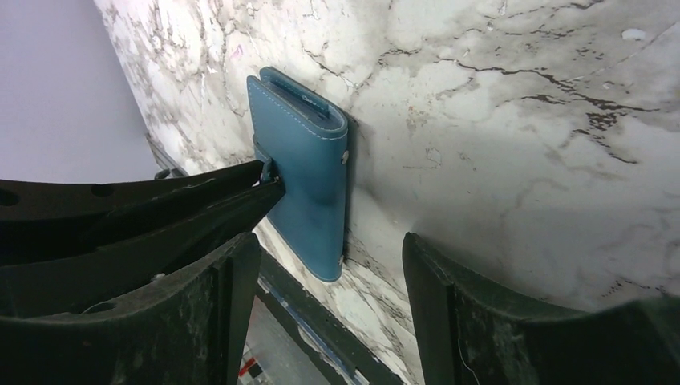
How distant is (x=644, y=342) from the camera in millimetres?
34

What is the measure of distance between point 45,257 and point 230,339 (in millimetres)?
93

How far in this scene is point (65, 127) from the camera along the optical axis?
0.638m

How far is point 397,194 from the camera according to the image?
0.487 ft

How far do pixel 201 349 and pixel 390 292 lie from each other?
117mm

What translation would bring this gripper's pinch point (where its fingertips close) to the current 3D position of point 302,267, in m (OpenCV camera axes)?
(-0.027, 0.041, 0.135)

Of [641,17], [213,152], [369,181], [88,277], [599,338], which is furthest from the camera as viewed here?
[213,152]

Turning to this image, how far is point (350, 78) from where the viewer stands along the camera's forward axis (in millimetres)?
141

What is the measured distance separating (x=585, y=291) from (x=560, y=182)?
0.034m

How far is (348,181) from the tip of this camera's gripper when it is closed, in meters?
0.037

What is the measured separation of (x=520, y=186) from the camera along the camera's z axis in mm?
101

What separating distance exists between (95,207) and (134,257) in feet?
0.092

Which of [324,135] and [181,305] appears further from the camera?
[324,135]

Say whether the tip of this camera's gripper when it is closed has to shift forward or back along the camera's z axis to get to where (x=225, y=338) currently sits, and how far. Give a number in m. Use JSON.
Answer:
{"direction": "back", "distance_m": 0.043}

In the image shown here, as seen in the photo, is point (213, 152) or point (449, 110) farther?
point (213, 152)

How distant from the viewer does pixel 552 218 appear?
97mm

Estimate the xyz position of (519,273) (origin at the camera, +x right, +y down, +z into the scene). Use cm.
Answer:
(5.9, 2.6, 11.4)

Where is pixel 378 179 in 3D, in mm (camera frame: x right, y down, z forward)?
(16, -7, 154)

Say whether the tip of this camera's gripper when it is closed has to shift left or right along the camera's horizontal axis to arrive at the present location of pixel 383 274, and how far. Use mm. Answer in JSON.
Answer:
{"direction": "right", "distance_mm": 27}

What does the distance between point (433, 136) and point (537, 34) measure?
1.75 inches

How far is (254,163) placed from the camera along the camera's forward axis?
0.628ft

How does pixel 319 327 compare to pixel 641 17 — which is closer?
pixel 641 17

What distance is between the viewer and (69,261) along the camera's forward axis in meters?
0.126

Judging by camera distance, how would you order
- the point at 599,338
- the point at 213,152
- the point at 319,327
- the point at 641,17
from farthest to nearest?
1. the point at 213,152
2. the point at 319,327
3. the point at 641,17
4. the point at 599,338

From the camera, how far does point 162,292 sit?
0.271 ft

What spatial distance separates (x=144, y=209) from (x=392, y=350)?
0.161 m

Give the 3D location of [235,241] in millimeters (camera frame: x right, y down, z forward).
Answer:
(-39, 17, 128)
